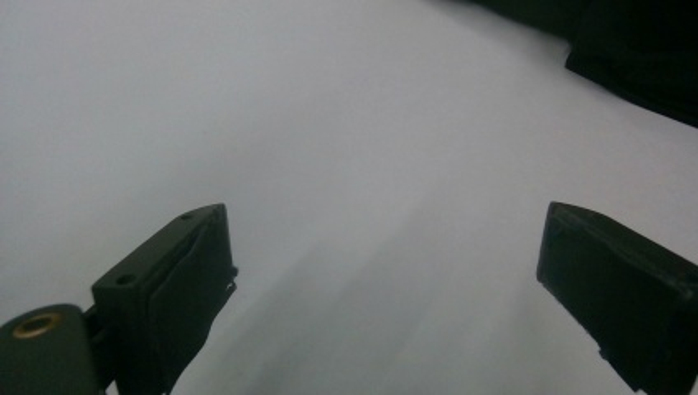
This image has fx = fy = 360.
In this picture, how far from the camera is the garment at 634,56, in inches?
about 7.8 inches
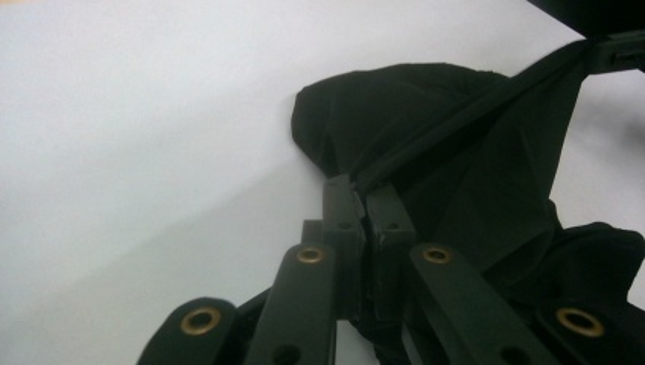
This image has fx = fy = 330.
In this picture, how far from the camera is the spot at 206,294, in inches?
about 5.7 inches
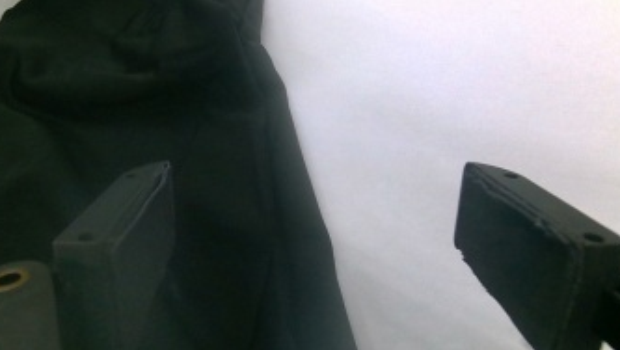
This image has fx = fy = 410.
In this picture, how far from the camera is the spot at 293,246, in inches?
about 6.1 inches
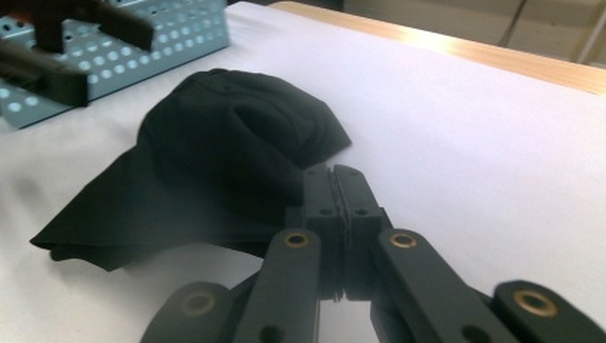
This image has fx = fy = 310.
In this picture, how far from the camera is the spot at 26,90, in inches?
about 6.2 inches
